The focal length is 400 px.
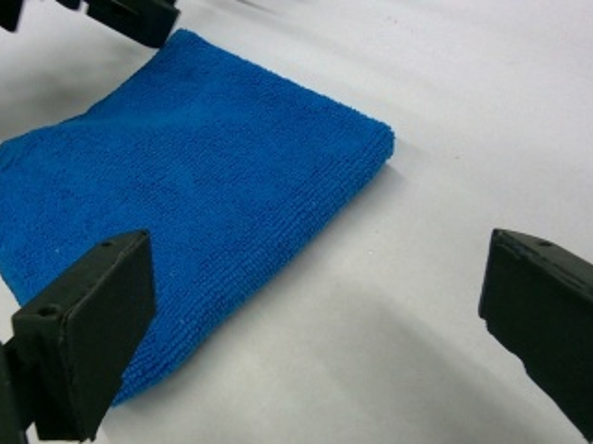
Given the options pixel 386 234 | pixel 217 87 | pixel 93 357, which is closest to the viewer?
pixel 93 357

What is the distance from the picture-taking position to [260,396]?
0.13m

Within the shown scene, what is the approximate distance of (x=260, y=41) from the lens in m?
0.26

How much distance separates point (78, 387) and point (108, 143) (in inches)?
6.18

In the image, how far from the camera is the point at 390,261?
15.3cm

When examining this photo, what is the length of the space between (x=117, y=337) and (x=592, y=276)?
0.290 feet

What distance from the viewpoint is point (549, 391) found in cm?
7.9

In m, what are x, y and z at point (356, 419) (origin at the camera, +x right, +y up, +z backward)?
(0.018, -0.061, -0.124)

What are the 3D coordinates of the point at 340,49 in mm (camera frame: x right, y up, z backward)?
(25, 102, -236)

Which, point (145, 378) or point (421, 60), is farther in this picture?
point (421, 60)

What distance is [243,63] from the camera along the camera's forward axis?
21.3cm

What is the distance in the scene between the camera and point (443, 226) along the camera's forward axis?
15.8 centimetres

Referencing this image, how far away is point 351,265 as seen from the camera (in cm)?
15.5

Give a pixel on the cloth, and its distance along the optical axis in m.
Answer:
(184,174), 0.177 m

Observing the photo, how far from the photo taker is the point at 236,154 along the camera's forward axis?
0.591 feet

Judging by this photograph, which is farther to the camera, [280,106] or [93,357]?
[280,106]

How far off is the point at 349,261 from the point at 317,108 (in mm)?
75

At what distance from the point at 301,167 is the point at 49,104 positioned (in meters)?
0.19
